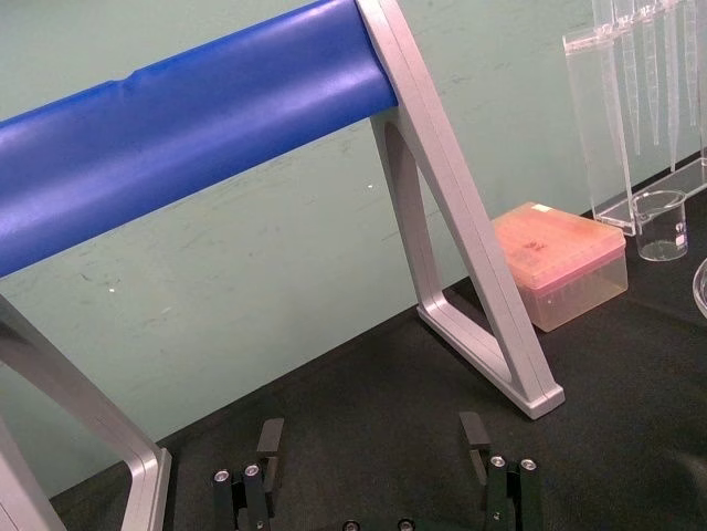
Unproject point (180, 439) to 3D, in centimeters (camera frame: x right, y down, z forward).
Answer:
(-16.5, 16.2, 40.6)

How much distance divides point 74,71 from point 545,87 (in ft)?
2.173

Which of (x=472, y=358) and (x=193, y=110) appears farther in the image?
(x=472, y=358)

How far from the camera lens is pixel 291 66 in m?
0.223

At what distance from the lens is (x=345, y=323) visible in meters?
0.718

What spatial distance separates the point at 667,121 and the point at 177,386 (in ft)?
2.278

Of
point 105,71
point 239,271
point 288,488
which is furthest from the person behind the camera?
point 239,271

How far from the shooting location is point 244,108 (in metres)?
0.222

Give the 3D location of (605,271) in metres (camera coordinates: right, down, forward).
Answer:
(0.172, 0.004, 0.301)

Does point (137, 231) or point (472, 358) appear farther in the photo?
point (137, 231)

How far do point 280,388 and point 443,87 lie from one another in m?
0.480

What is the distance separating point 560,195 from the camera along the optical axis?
31.05 inches

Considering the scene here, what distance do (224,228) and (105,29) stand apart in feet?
0.887

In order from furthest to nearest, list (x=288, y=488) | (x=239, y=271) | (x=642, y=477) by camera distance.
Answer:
(x=239, y=271) > (x=288, y=488) > (x=642, y=477)

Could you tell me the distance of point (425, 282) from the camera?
36.6 cm

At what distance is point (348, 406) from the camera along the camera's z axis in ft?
1.124

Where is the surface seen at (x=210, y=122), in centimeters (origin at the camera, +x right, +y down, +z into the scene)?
(-7.4, -7.3, 22.1)

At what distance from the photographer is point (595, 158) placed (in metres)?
0.318

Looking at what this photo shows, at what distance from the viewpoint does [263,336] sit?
691mm

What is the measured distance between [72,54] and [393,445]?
21.72 inches

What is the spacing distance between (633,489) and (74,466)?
0.796 metres

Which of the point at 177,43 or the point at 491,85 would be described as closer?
the point at 177,43

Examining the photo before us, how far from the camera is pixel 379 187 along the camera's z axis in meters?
0.650
